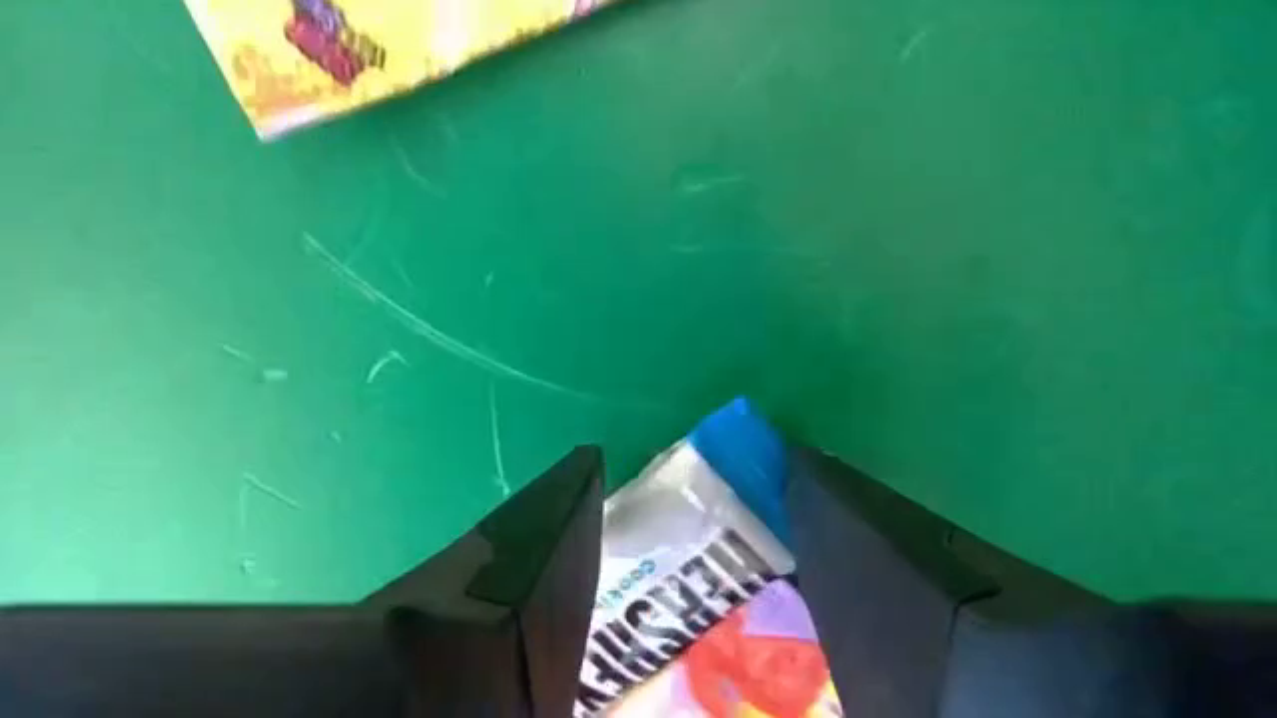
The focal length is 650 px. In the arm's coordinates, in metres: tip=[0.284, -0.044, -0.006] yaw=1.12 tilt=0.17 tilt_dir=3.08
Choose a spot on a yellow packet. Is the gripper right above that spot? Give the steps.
Yellow packet: at (316, 56)
Where the gripper would land: (702, 476)
Offset right in the picture ≈ -0.058 m
Offset up in the picture ≈ 0.066 m
Picture right, in the arm's axes = (cos(yaw), sin(yaw)) = (cos(1.12), sin(1.12)) = (0.436, 0.900)
Picture up, in the arm's axes = (-sin(yaw), cos(yaw)) = (-0.900, 0.436)
Move = offset right * picture right + offset up * picture up = -0.058 * (0.436, 0.900) + 0.066 * (-0.900, 0.436) = (-0.085, -0.023) m
Target = tip + move = (0.284, -0.044) + (-0.085, -0.023) = (0.199, -0.067) m
Length of the move = sqrt((-0.085)^2 + (-0.023)^2) = 0.088 m
Lined up (within 0.02 m)? 0.088 >= 0.02, so no
